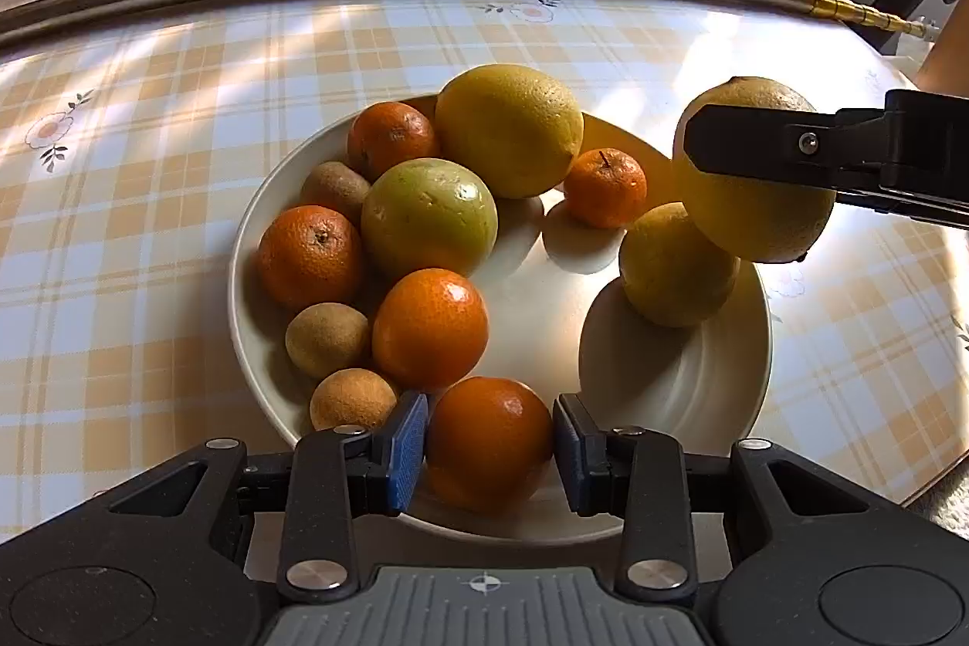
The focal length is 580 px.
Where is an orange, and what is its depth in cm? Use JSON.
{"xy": [490, 445], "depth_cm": 13.1}
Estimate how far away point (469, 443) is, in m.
0.13
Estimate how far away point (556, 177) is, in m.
0.23
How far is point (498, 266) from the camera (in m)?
0.23
